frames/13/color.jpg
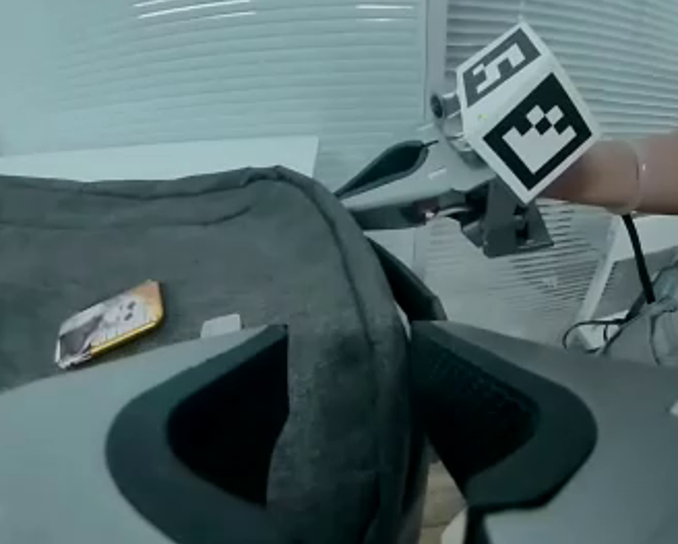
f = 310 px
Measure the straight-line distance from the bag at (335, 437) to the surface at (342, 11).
0.549 m

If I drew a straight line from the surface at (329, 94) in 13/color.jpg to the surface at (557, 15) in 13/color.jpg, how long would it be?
0.457 m

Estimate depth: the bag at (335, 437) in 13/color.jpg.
0.123 m

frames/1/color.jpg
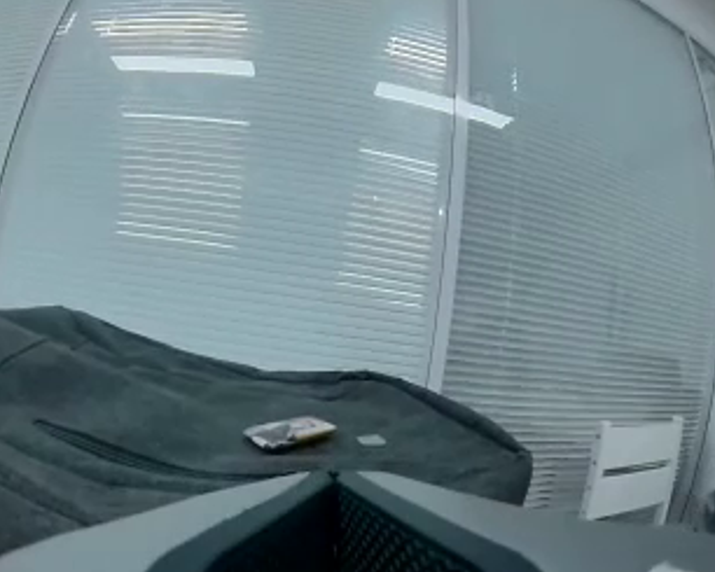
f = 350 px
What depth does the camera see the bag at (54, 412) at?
0.151 m

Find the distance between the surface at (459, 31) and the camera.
0.841 m

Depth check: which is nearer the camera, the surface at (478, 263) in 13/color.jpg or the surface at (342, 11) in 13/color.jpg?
The surface at (342, 11) in 13/color.jpg

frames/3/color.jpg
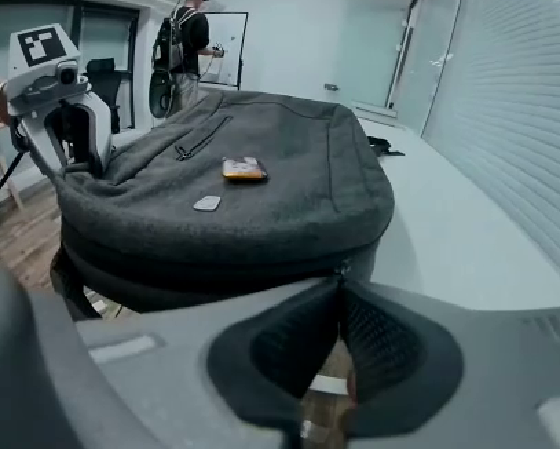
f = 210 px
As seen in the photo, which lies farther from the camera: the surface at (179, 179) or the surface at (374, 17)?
The surface at (374, 17)

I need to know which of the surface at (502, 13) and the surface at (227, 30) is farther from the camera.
The surface at (227, 30)

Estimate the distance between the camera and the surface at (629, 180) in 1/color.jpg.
0.906 m

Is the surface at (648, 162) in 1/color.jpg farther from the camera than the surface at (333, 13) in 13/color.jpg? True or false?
True

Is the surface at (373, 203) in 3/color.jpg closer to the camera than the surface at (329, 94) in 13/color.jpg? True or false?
True

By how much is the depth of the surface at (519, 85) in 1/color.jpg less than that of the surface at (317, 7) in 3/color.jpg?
0.987 m

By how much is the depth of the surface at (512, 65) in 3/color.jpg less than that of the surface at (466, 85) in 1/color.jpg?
0.643 m

